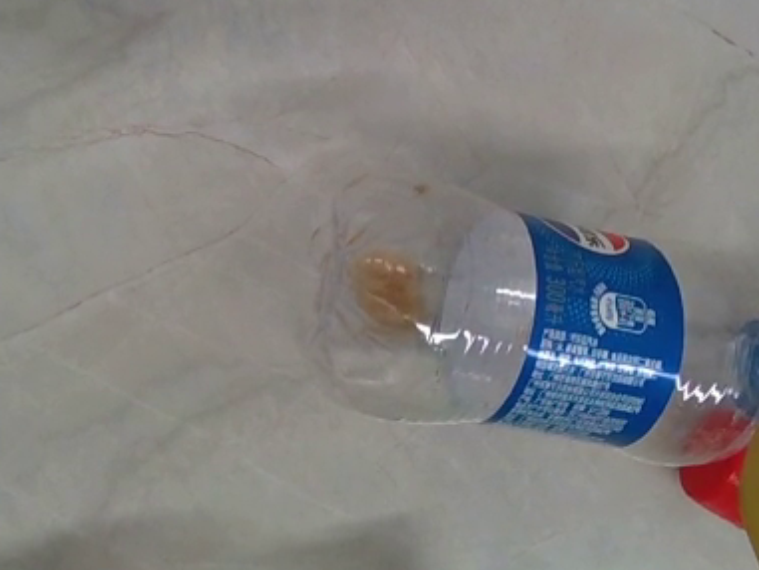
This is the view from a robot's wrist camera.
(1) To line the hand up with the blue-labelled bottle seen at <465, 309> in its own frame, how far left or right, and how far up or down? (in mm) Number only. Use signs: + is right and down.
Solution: 29, 38
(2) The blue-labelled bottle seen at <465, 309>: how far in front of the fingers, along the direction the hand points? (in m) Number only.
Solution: 0.084
